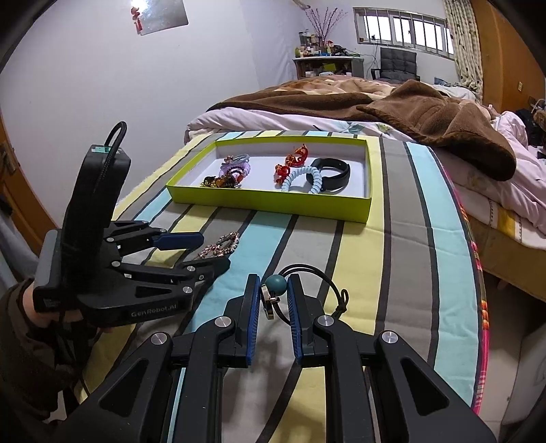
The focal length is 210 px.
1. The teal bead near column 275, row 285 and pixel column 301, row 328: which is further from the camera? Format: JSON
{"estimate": "teal bead near column 275, row 285"}
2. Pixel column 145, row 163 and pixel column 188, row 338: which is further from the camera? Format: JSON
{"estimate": "pixel column 145, row 163"}
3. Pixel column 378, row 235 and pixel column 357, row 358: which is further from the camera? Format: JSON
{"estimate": "pixel column 378, row 235"}
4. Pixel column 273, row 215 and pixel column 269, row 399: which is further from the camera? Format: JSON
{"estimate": "pixel column 273, row 215"}
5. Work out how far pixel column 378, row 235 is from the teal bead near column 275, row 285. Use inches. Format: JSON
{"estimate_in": 5.3}
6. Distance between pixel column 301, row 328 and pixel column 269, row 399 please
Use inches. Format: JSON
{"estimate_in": 3.5}
